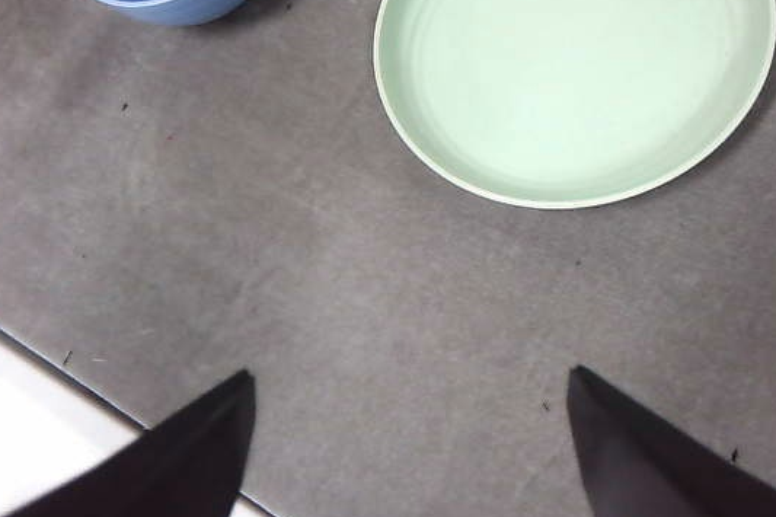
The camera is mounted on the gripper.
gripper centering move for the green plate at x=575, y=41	4 inches right, 2 inches up
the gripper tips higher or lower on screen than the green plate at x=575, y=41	lower
